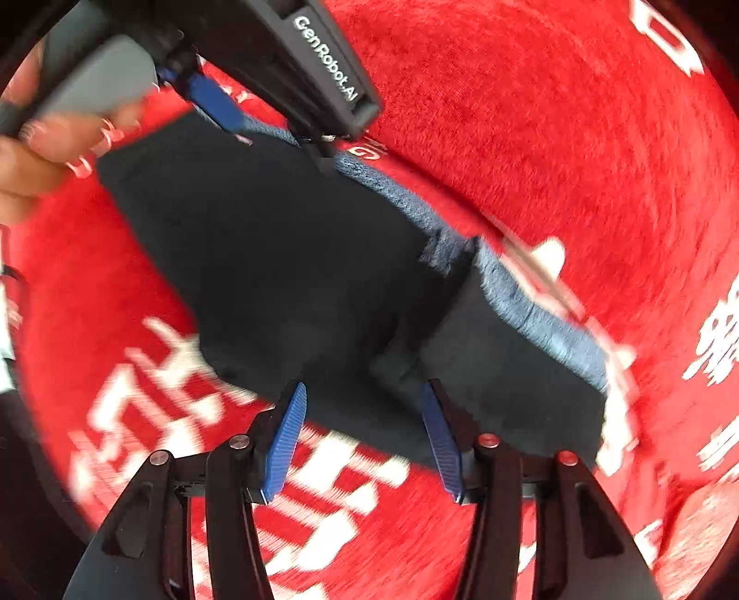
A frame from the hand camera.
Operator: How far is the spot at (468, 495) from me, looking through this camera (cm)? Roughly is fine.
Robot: Close to 6 cm.
